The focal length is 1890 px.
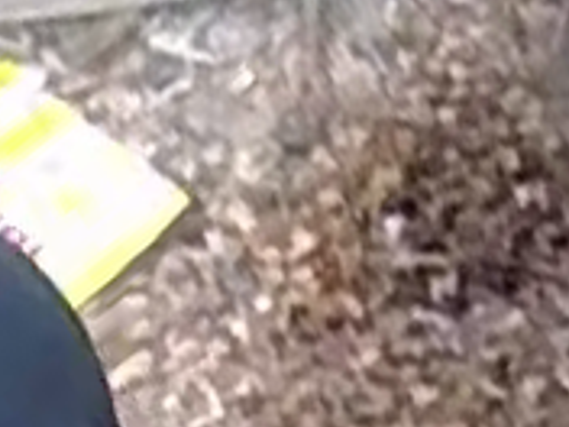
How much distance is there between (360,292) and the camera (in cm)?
78.2

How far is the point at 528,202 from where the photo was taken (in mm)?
838

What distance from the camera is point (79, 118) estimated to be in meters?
0.829

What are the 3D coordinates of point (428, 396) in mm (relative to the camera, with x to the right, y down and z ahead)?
(55, 71, 758)

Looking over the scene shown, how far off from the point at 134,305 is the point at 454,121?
16.5 centimetres

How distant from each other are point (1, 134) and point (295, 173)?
0.128 meters

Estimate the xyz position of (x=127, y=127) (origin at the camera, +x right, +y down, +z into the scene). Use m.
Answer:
(-0.068, -0.038, 0.831)

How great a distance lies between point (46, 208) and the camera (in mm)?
792

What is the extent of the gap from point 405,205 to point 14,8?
8.02 inches

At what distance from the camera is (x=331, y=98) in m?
0.835

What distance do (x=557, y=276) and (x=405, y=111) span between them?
0.311ft

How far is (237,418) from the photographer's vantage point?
0.746m

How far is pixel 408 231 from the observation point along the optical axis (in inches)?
31.73

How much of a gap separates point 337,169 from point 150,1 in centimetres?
12.5

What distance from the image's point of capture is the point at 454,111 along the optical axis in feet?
2.733

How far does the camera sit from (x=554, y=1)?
0.885 m

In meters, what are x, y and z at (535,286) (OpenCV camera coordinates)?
(0.104, 0.030, 0.821)

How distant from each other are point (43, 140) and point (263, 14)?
0.120 meters
